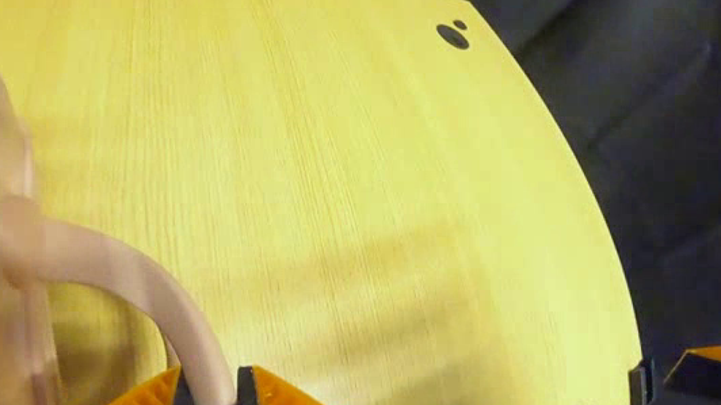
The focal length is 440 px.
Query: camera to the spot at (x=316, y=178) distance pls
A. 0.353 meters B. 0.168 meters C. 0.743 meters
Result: A. 0.353 meters
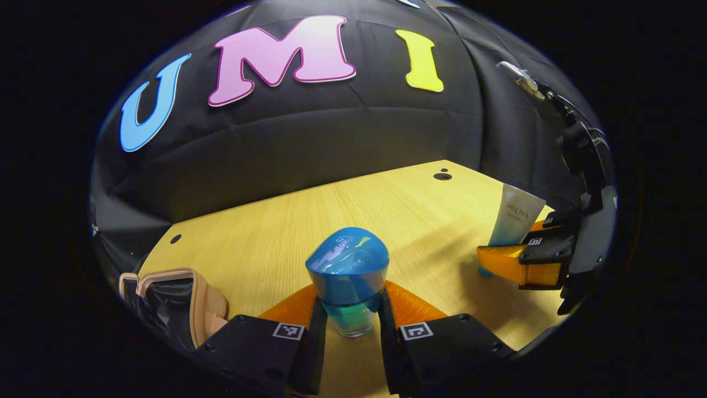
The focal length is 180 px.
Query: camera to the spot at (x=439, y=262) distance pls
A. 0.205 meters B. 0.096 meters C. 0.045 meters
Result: A. 0.205 meters
